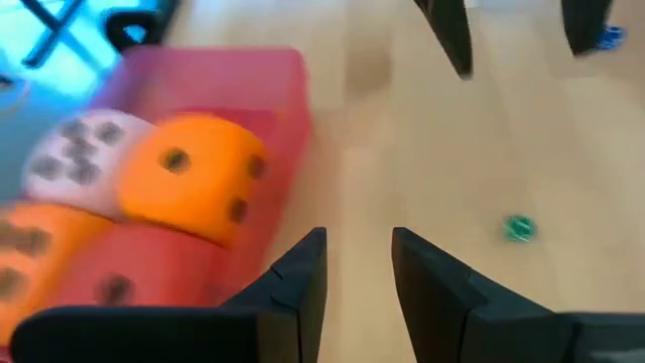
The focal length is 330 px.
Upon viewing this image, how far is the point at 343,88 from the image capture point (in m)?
0.320

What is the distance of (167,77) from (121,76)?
0.038 m

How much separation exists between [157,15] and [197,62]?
7.39 inches

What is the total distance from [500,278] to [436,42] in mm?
235

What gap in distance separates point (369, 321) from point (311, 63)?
10.10 inches

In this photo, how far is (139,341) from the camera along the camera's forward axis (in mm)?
37

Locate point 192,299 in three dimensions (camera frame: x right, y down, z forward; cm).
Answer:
(-6.9, 5.9, 16.8)

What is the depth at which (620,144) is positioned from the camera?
243mm

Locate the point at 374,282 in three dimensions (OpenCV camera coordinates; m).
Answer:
(0.034, 0.068, 0.227)

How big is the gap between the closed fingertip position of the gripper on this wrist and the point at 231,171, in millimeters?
115

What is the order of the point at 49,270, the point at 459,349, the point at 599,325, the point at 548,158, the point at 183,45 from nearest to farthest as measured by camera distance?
the point at 599,325 < the point at 459,349 < the point at 49,270 < the point at 548,158 < the point at 183,45

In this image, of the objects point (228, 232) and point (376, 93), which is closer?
point (228, 232)

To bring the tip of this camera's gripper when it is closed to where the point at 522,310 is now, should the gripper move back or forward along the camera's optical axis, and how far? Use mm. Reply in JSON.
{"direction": "back", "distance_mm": 52}

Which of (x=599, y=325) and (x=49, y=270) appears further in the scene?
(x=49, y=270)

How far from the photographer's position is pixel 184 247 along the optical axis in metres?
0.180

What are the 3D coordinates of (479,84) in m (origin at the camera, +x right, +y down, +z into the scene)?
(0.139, -0.092, 0.294)

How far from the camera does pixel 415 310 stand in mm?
83

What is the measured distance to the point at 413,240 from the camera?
0.094m

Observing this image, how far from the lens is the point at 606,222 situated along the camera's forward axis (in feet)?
0.714

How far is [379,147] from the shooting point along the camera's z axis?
28.1 cm

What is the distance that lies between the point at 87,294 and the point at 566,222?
0.297 m

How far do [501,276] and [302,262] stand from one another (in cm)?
18.4

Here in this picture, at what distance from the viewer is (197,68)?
0.291m

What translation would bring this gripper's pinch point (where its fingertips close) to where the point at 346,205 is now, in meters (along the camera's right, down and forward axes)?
(0.006, -0.004, 0.151)

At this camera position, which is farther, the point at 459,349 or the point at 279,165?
the point at 279,165

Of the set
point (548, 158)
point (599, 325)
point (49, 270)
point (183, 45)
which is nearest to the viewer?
point (599, 325)

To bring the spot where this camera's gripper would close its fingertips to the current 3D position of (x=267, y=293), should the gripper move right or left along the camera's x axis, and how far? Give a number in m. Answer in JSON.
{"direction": "left", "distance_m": 0.021}
